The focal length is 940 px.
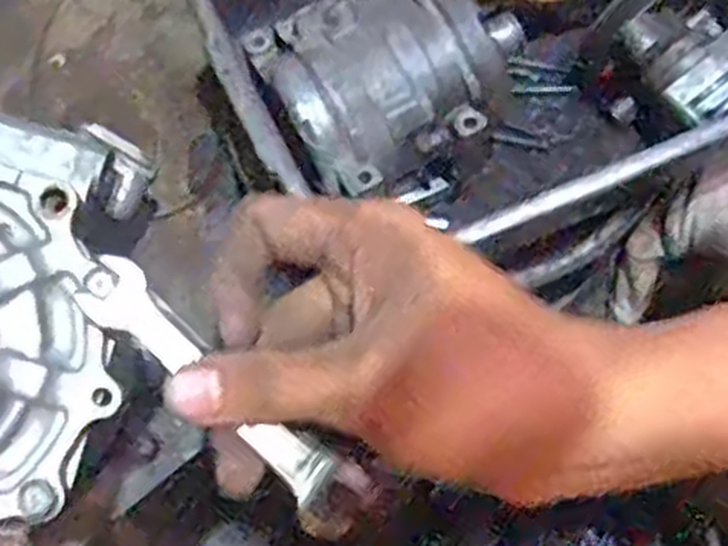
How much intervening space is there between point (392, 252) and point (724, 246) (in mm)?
565

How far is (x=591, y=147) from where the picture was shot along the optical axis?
2.394 ft

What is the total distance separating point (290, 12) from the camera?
2.208 ft

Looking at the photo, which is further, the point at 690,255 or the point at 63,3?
the point at 63,3

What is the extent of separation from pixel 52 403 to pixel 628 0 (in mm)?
565

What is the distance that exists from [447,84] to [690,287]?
0.311m

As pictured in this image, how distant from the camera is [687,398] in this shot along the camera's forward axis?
0.266 meters

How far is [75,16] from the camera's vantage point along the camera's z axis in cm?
100.4

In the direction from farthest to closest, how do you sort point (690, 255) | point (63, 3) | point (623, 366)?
point (63, 3)
point (690, 255)
point (623, 366)

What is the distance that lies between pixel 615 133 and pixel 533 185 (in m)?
0.074

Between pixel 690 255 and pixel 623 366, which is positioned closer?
pixel 623 366

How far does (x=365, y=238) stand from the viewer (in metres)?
0.279

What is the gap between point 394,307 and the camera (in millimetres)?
269

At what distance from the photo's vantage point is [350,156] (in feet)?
1.983

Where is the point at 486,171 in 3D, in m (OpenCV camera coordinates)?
(0.094, -0.078, 0.724)

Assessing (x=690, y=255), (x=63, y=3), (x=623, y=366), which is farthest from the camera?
(x=63, y=3)

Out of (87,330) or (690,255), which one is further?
(690,255)

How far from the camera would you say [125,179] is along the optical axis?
1.102 feet

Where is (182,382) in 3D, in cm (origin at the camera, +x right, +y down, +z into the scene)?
(-5.2, 3.1, 26.9)

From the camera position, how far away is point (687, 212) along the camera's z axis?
77.0 centimetres

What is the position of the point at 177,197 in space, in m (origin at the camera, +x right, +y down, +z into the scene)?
(-0.179, -0.073, 0.911)

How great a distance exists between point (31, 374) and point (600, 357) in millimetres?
165

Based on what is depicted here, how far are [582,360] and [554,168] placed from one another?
0.487m
